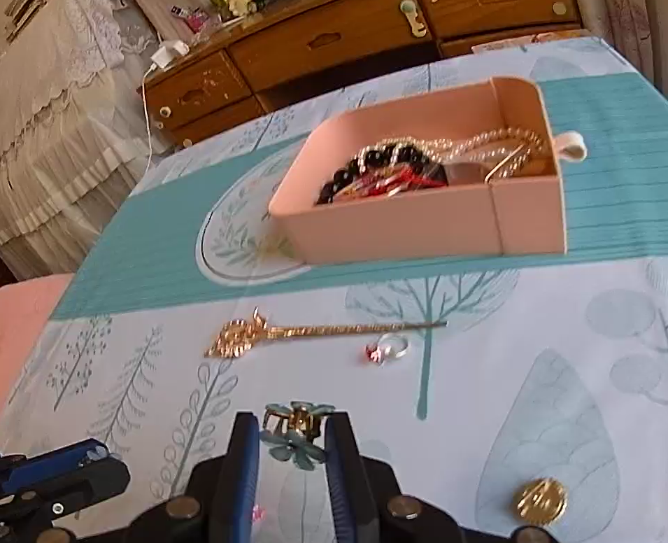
Depth check: which is nearer the camera, the point at x=288, y=536 or the point at x=60, y=191? Answer in a sentence.
Answer: I'd say the point at x=288, y=536.
Out of the point at x=77, y=251 and the point at x=198, y=488, which one is the farther away? Tell me briefly.
Answer: The point at x=77, y=251.
Ranking the point at x=76, y=29 and the point at x=493, y=16 by distance from the camera, which comes out farther? Answer in a sentence.
Answer: The point at x=76, y=29 is further.
Guess how far the point at x=236, y=428 is from the lens. Roughly is fine. Answer in a sentence.
Answer: The camera is 4 inches from the point at x=236, y=428.
